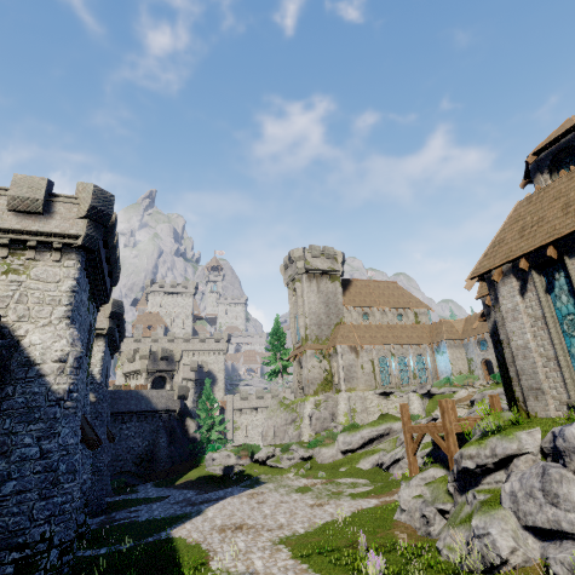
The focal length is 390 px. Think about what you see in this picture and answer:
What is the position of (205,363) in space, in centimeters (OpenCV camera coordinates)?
(-1553, 1465, 7977)

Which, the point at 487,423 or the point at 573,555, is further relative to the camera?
the point at 487,423

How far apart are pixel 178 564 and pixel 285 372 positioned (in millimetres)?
44168

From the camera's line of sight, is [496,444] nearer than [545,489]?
No

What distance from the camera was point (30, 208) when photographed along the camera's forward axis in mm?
19194

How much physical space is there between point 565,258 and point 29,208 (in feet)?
75.2

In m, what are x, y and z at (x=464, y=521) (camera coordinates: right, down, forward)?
(6.06, 7.87, 13.27)

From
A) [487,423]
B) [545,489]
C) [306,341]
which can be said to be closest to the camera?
[545,489]

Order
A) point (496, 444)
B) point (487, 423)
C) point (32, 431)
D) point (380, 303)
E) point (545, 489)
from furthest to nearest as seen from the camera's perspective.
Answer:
point (380, 303)
point (32, 431)
point (487, 423)
point (496, 444)
point (545, 489)

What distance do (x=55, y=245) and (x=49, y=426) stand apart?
8.03 meters

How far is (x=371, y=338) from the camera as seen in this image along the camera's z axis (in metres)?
51.8

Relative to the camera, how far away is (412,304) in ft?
195

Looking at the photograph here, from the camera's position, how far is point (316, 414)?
46.9 meters

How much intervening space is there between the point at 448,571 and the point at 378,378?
125ft

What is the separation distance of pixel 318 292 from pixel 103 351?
90.9 ft

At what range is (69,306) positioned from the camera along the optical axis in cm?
1925

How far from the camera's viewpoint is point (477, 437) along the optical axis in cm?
1366

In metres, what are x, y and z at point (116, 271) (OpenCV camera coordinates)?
(-11.59, -1.21, 28.21)

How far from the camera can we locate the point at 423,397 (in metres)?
45.8

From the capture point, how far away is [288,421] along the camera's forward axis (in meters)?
51.4

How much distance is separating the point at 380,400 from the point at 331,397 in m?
6.20

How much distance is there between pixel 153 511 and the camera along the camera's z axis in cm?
3046

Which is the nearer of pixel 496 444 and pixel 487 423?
pixel 496 444
